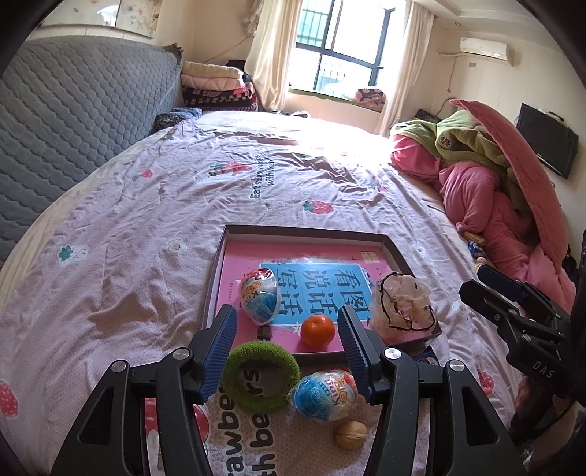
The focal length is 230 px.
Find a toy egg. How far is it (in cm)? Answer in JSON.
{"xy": [259, 286], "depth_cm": 24.9}
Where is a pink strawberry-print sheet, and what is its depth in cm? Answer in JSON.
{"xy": [125, 293], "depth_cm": 24.6}
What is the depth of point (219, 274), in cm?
32.0
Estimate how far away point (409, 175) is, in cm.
86.9
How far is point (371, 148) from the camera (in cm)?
101.0
